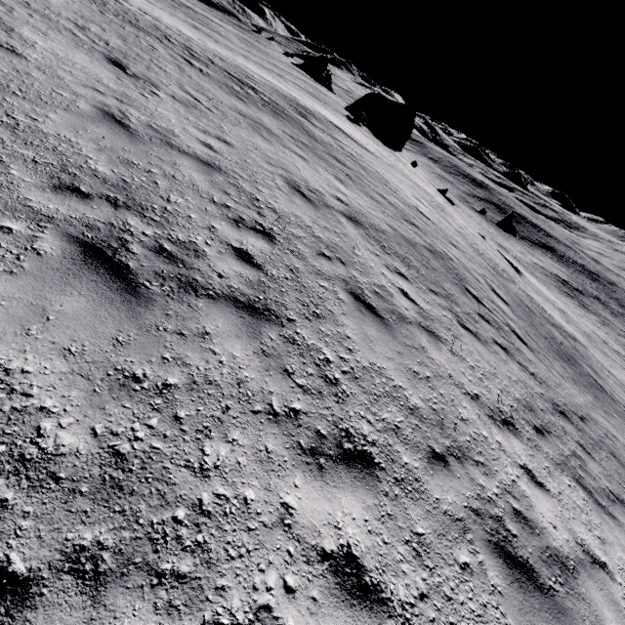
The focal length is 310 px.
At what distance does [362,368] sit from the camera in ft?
14.9

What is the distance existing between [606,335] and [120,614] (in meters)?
62.4

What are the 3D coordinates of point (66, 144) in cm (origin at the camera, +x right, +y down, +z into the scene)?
(-366, -251, 465)

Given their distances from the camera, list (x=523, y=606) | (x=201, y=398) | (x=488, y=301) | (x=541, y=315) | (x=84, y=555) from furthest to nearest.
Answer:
(x=541, y=315)
(x=488, y=301)
(x=523, y=606)
(x=201, y=398)
(x=84, y=555)

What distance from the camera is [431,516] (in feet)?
11.2

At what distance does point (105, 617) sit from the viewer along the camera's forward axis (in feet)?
5.81

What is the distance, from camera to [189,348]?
3.29m

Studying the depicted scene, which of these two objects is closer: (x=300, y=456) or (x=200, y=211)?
(x=300, y=456)

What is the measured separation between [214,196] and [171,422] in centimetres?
440

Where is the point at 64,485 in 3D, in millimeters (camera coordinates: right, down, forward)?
(-1645, 1152, 2076)

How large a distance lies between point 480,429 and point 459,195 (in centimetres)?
8141

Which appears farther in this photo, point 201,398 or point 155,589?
point 201,398

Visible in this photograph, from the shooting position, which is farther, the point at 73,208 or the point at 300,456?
the point at 73,208

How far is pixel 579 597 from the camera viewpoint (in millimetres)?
3725

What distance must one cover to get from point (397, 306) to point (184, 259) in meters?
4.32

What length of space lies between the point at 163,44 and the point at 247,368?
16.2 m

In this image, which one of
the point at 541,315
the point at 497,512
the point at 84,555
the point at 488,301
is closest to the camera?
the point at 84,555

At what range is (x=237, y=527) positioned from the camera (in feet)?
7.81

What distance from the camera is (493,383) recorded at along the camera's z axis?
6.84 metres

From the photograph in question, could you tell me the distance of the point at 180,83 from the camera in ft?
33.4

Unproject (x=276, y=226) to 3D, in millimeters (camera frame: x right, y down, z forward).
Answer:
(-716, -1736, 6277)

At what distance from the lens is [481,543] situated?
11.5 feet

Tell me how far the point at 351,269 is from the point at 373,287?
62 centimetres
